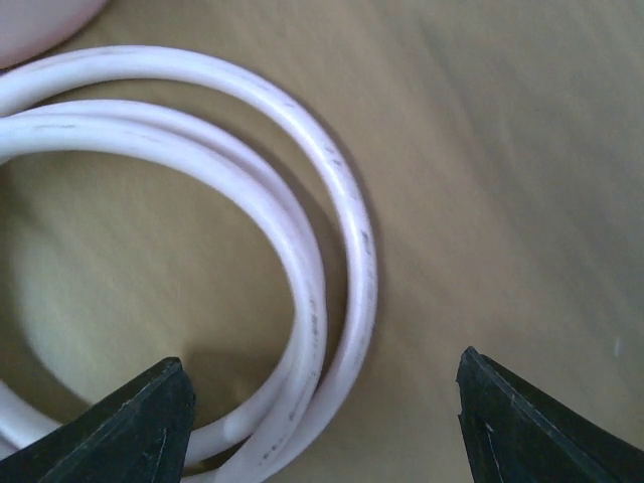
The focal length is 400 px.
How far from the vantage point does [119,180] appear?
0.095 m

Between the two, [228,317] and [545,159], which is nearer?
[228,317]

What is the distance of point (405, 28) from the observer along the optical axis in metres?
0.111

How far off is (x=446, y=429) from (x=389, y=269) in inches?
1.96

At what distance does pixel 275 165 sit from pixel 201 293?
38mm

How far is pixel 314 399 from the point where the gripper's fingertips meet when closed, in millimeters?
11

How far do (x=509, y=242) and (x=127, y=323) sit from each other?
108mm

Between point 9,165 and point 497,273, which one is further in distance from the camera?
point 497,273

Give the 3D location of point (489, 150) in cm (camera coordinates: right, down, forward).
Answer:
(4.9, -2.8, 11.6)

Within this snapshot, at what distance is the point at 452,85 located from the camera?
0.373 ft

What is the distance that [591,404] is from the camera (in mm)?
124

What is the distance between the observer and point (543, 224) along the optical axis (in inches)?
4.75

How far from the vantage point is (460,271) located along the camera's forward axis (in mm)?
114

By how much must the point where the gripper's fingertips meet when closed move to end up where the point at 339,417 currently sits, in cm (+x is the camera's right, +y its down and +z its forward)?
(0.4, 1.4, 1.1)

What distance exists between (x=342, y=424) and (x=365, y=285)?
0.039 metres

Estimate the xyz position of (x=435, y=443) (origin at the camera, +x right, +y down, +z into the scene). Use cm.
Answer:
(3.2, 5.8, 11.3)

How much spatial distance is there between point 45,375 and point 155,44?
84 millimetres

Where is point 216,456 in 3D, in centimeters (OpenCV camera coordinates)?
(-2.7, 5.4, 9.9)

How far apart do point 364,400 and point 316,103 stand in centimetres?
8.2

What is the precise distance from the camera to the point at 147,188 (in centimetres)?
9.6

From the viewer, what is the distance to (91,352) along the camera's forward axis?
93 mm

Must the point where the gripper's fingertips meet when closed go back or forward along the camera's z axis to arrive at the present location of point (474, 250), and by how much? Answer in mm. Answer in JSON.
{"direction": "forward", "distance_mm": 20}

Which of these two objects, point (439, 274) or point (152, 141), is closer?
point (152, 141)

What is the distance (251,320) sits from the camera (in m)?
0.101

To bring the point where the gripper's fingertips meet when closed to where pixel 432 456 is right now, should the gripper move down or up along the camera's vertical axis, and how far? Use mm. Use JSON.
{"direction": "down", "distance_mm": 28}
